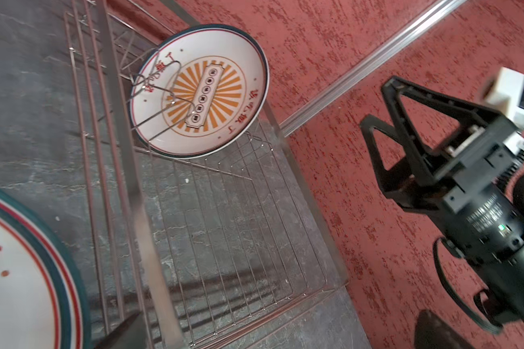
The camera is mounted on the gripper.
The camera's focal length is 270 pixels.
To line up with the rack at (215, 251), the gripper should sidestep left.
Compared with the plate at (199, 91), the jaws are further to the right in the image.
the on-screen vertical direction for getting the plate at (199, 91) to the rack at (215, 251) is down
